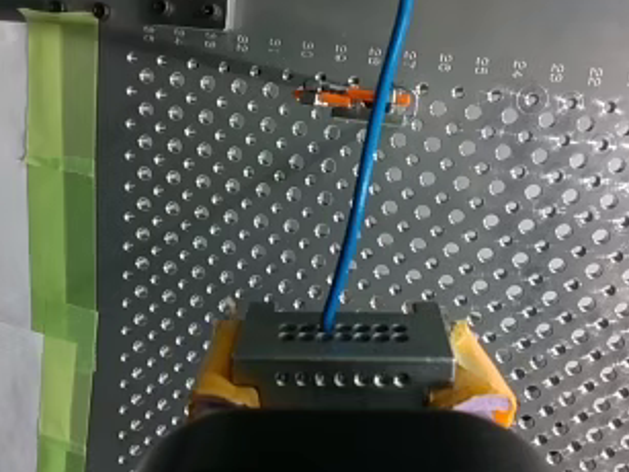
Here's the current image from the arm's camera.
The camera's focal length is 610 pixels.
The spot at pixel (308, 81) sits 37 cm from the camera.
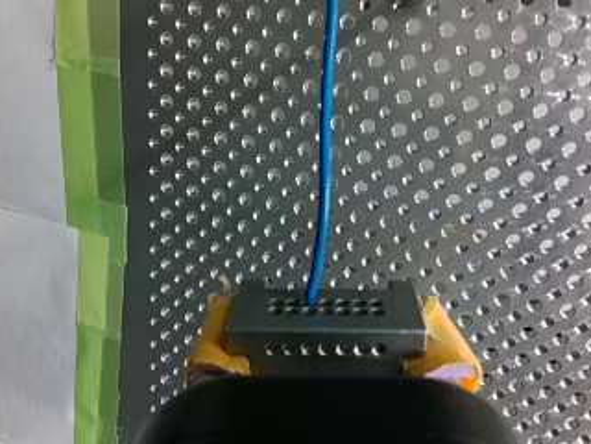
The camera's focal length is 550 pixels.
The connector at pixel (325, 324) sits 12 cm from the camera.
